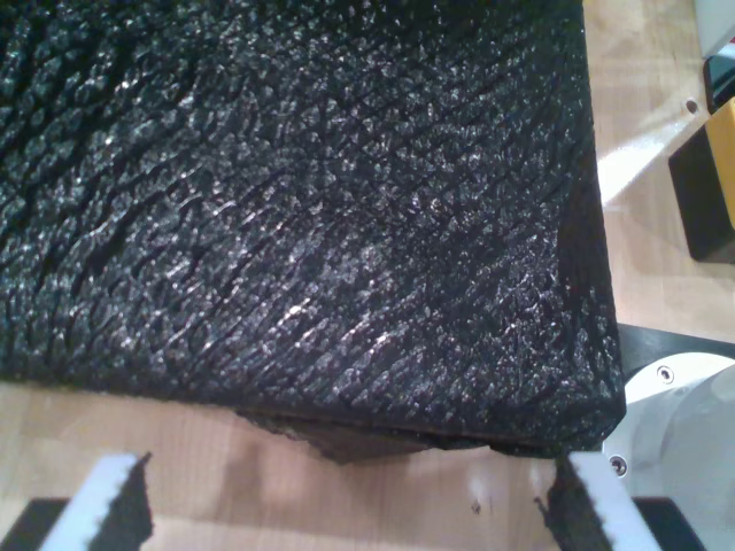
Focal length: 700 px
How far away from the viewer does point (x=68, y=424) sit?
29.2 cm.
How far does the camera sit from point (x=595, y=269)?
26.4 cm.
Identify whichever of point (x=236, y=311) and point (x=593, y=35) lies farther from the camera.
Point (x=593, y=35).
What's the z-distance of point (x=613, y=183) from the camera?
39.3 cm.
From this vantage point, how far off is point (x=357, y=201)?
24.9 cm.
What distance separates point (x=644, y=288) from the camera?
37.0 cm.
